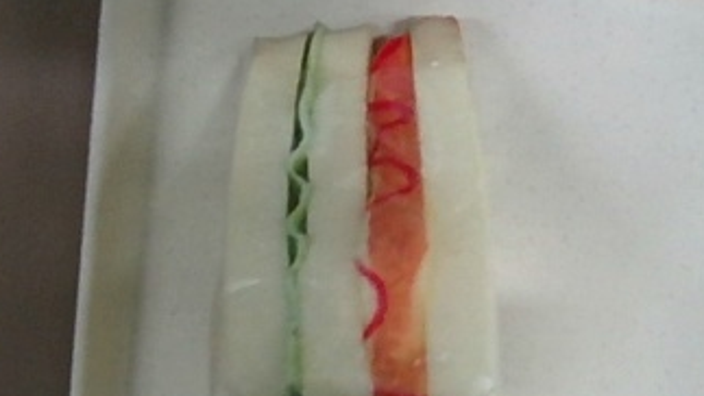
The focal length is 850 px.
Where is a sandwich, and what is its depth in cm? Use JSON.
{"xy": [356, 312], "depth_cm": 15.3}
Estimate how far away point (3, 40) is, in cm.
19.1
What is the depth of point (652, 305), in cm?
21.3
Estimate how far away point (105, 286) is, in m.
0.206
